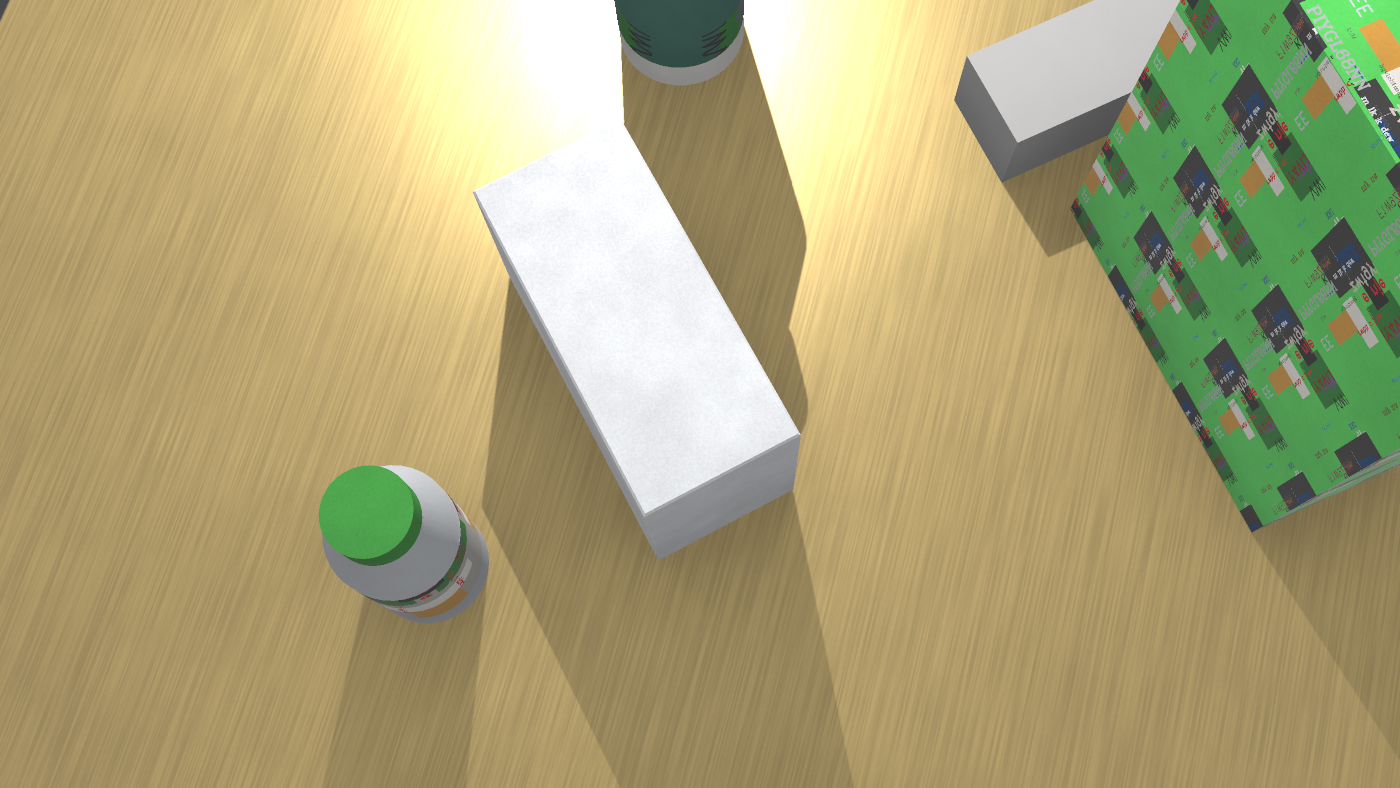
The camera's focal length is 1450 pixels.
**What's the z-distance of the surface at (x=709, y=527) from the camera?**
Roughly 53.8 cm

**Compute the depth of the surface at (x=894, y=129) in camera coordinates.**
Roughly 59.5 cm

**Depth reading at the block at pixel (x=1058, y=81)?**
Roughly 55.9 cm

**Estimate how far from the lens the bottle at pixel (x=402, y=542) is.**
Roughly 45.6 cm

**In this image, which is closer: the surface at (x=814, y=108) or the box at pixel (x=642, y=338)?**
The box at pixel (x=642, y=338)

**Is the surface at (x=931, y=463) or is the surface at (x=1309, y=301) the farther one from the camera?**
The surface at (x=931, y=463)

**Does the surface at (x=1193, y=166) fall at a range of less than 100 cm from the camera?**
Yep

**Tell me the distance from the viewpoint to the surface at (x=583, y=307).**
Roughly 48.9 cm

